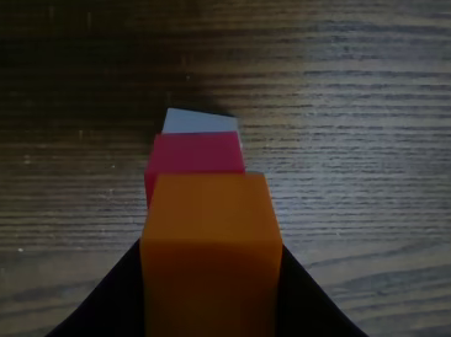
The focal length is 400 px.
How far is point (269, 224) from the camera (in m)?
0.08
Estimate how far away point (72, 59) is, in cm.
14.2
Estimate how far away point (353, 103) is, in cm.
14.9
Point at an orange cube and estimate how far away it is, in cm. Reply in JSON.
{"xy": [211, 237], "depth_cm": 7.9}
